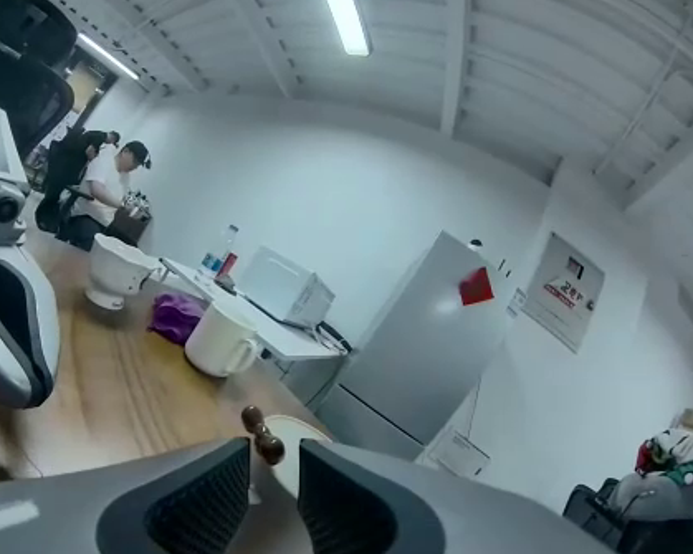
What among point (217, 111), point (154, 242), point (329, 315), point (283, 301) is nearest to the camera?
point (283, 301)

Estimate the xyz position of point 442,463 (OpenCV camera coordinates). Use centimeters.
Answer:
(57.1, 95.1, 112.0)

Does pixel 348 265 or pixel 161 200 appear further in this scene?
pixel 161 200

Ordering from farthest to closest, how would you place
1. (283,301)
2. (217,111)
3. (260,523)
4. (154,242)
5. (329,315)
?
(217,111), (154,242), (329,315), (283,301), (260,523)

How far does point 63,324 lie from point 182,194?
2.709 metres

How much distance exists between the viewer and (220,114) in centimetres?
258.6

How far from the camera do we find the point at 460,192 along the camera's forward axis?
177.5 cm

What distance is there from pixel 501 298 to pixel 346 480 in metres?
1.190

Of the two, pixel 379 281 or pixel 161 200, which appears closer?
pixel 379 281

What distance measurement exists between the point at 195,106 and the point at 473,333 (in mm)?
3999

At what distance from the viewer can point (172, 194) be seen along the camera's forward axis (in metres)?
2.308

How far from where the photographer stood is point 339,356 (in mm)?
1323

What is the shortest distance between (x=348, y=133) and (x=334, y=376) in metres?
1.975

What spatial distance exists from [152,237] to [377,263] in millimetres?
2307

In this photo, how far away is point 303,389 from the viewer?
1268 mm

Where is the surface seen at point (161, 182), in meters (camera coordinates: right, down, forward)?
(-2.085, -1.229, 2.416)

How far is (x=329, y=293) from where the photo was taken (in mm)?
1250

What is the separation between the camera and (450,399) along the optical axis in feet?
3.226

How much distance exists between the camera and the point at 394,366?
101.1 cm

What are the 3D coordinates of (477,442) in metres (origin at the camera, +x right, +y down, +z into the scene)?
(0.747, 0.826, 1.140)

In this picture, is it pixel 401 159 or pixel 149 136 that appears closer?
pixel 401 159

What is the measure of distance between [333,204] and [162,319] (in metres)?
1.722

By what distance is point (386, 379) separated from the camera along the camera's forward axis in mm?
1003
